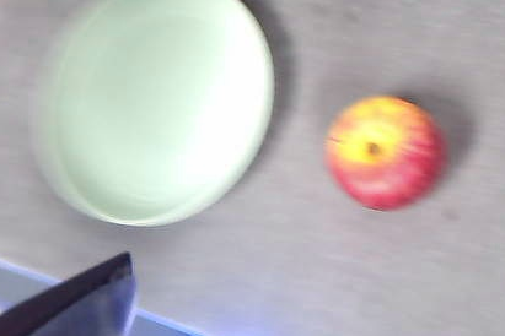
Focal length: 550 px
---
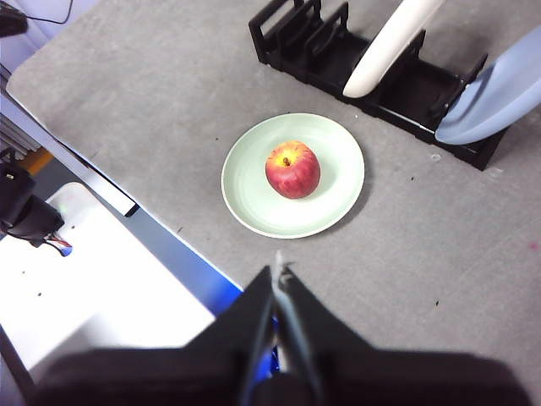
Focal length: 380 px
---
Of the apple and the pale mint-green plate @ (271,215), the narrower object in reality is the apple.
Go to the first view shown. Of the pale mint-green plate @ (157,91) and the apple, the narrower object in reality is the apple.
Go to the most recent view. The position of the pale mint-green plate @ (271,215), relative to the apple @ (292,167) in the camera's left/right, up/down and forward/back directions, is 0.026 m to the left, 0.062 m down and 0.047 m forward.
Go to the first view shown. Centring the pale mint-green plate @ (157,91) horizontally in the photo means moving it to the right.
